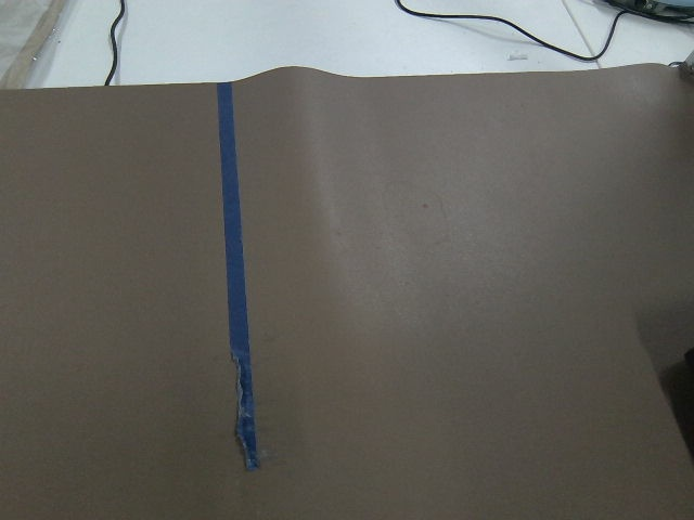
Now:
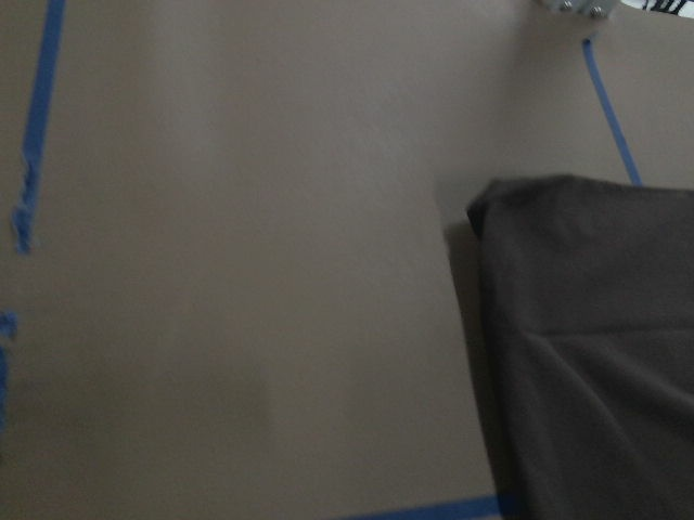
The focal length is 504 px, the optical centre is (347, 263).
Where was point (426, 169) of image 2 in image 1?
[624, 303]
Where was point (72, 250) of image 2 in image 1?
[295, 455]
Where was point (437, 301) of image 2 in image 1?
[674, 466]
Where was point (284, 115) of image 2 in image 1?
[466, 265]
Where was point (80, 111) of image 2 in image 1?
[275, 295]
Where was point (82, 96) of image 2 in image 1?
[274, 279]
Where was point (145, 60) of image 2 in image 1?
[323, 228]
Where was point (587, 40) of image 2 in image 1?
out of view
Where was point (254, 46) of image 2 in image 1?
[420, 192]
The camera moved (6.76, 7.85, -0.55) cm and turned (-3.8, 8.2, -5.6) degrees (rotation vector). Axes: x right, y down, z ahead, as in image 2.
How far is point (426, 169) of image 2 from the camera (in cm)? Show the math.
Match in image 1: (624, 303)
Lens distortion: small
Corrected for the turn = (624, 303) rotated by (3.8, -8.2, 5.6) degrees = (532, 290)
Shift in y = 290 - 169 = 121 px
Pixels from centre = 290 - 263 = 27 px
Depth = (focal length * move down - pixels from centre * move ahead) / shift = (504 * 7.85 - 27 * (-0.55)) / 121 = (3956.4 - (-14.85)) / 121 = 3971.25 / 121 = 32.8 cm
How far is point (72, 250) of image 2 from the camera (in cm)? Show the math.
Match in image 1: (295, 455)
Lens distortion: small
Corrected for the turn = (295, 455) rotated by (3.8, -8.2, 5.6) degrees = (205, 413)
Shift in y = 413 - 250 = 163 px
Pixels from centre = 413 - 263 = 150 px
Depth = (focal length * move down - pixels from centre * move ahead) / shift = (504 * 7.85 - 150 * (-0.55)) / 163 = (3956.4 - (-82.5)) / 163 = 4038.9 / 163 = 24.8 cm
